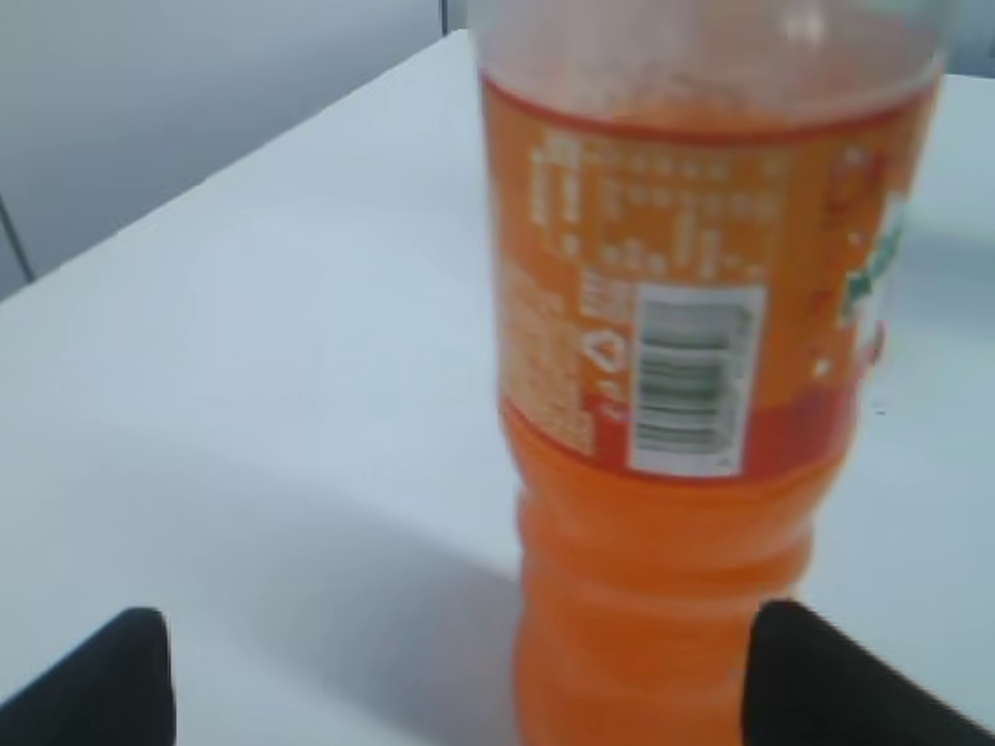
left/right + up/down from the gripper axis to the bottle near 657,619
Move 37mm to the right and 21mm down.

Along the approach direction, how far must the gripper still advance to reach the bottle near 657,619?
About 39mm along the axis.

